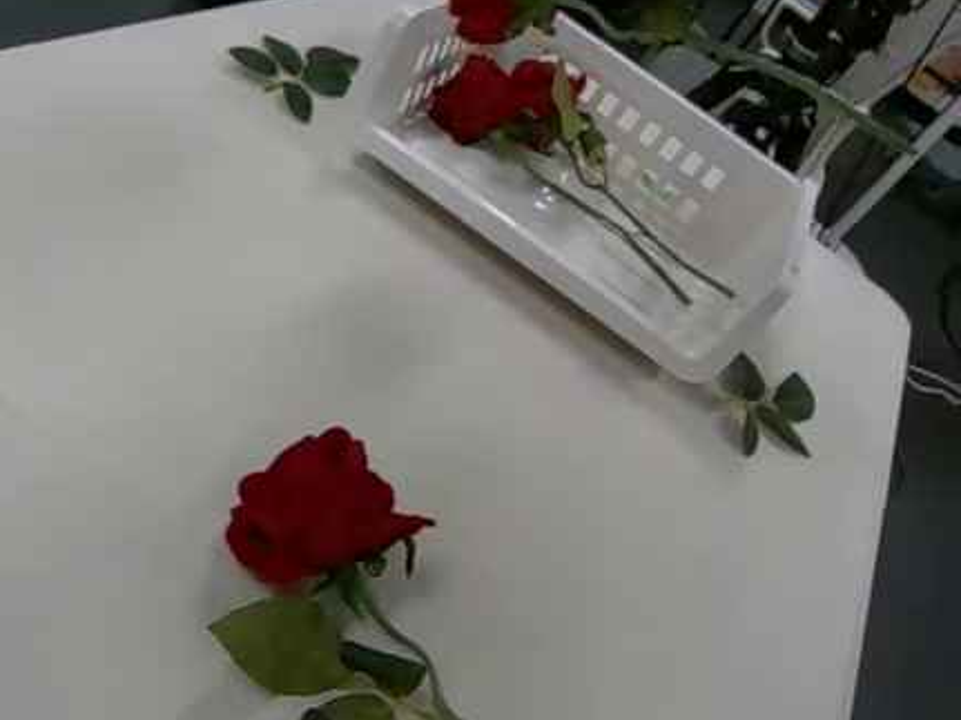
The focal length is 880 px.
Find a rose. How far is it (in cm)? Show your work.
Location: (326, 502)
Edges: (234, 556), (378, 476)
Span in the image = sqrt((378 - 234)**2 + (556 - 476)**2) = 165 px
Actual span ~ 7.9 cm
Depth = focal length * actual span / span in the image = 880 * 7.9 / 165 = 42.1 cm
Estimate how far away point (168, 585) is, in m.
0.409
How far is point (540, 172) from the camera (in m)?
0.826
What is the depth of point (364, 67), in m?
0.681
